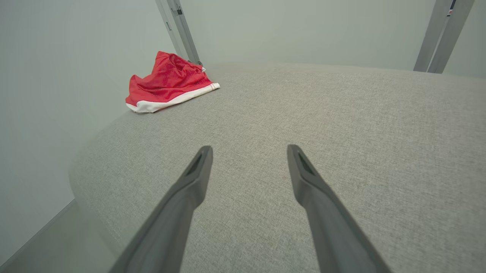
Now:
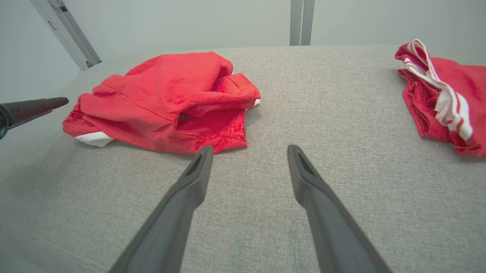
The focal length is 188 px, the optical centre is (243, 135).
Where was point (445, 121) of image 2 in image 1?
out of view
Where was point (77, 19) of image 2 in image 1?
[188, 22]
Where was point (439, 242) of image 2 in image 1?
out of view
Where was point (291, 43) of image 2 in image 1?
[414, 69]
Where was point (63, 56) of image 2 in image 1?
hidden
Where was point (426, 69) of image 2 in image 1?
out of view
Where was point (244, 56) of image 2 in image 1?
[379, 85]
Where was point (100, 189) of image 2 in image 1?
[203, 224]
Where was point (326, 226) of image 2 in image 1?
on the gripper
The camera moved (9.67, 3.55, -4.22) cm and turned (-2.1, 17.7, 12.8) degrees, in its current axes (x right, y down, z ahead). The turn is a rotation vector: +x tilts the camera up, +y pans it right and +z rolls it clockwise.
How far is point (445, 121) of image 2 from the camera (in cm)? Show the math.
Same point in image 1: out of view, so can't triangulate
Depth ~ 18.7 cm
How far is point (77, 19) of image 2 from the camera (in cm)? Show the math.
Same point in image 1: (188, 22)
Lens distortion: too large to triangulate
Depth ~ 81.7 cm
